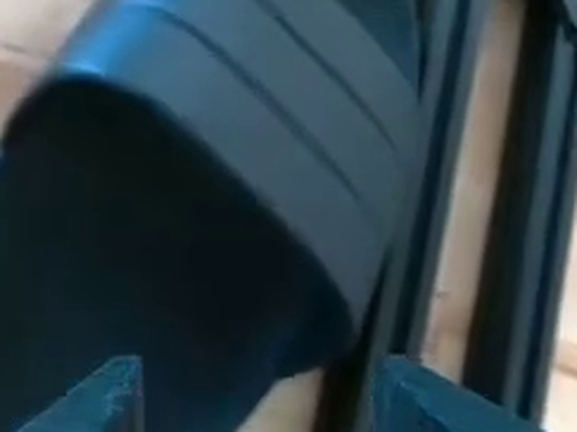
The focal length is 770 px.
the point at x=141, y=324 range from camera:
0.188 m
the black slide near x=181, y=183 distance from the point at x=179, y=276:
0.029 m
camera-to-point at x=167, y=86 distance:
0.163 m
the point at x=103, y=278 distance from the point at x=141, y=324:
0.015 m
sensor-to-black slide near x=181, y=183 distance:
0.176 m
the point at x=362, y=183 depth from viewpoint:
0.195 m
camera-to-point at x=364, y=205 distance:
0.194 m
